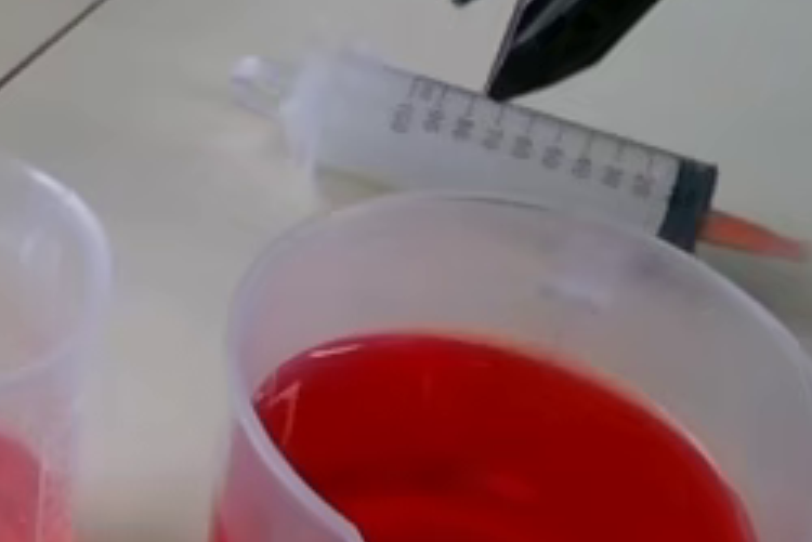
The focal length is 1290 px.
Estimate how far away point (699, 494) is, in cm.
21.4
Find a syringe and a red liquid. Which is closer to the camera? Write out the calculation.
Syringe: at (384, 124), depth ≈ 39.1 cm
Red liquid: at (514, 537), depth ≈ 23.9 cm
Depths: 23.9 < 39.1
Answer: red liquid
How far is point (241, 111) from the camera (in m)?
0.43
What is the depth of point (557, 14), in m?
0.34
